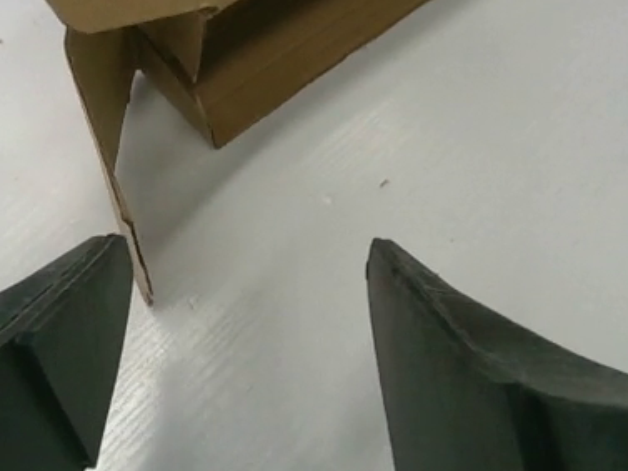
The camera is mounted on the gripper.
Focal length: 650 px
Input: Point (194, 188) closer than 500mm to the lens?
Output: yes
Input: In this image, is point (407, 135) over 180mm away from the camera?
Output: yes
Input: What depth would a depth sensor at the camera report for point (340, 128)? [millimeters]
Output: Around 265mm.
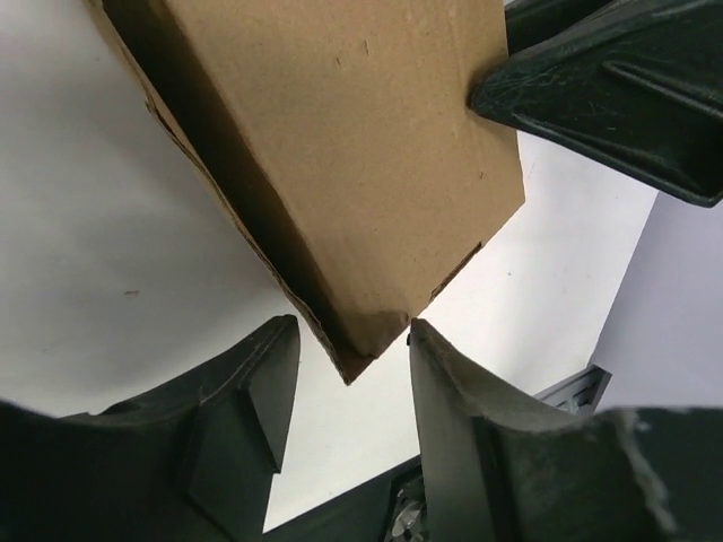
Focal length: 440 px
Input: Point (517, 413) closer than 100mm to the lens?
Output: yes
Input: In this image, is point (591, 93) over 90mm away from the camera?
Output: yes
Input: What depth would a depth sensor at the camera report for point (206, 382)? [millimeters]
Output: Around 87mm.
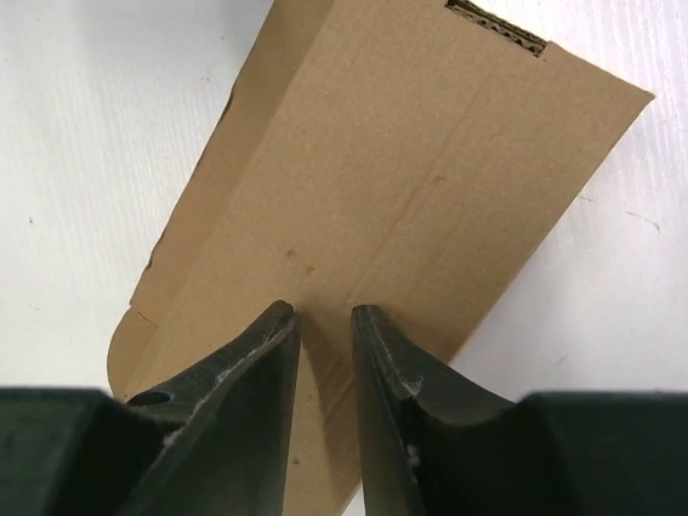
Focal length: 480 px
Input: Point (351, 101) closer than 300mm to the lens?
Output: yes
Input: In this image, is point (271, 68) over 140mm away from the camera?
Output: yes
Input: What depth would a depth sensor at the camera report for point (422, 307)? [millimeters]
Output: Around 152mm.
